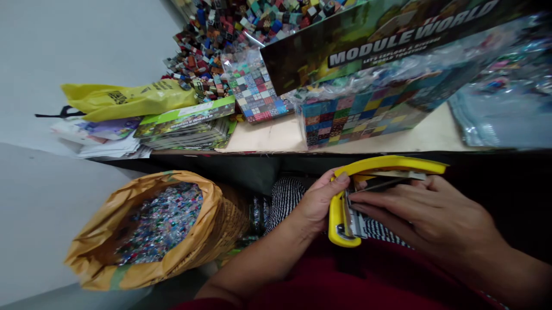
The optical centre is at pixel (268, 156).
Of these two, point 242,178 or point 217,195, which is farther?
point 242,178

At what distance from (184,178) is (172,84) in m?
0.42

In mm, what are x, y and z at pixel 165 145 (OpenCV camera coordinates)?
(-317, -46, 423)

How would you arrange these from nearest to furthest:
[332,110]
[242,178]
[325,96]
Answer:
[325,96] < [332,110] < [242,178]

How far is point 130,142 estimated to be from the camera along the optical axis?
1.401ft

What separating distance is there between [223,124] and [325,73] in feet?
1.02

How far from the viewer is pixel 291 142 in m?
0.32

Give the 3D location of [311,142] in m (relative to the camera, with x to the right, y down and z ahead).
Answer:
(0.081, -0.037, 0.257)

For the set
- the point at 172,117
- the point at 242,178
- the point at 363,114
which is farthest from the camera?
the point at 242,178

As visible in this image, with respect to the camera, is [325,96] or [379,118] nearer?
[325,96]

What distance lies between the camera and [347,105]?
0.18 m

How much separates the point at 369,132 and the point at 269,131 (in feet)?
0.69

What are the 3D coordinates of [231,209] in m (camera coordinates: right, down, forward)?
(-0.161, 0.312, 0.610)

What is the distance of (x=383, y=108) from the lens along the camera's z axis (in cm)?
19.3

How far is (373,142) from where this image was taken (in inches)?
10.50

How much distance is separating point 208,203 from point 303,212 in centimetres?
31.7

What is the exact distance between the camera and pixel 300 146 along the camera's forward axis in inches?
11.88

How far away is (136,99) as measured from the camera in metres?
0.39

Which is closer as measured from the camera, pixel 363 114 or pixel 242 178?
pixel 363 114

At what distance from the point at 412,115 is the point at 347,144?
0.351ft

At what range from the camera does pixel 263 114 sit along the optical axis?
33.8cm

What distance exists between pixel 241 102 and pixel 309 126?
0.724 feet

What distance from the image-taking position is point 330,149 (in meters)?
0.28
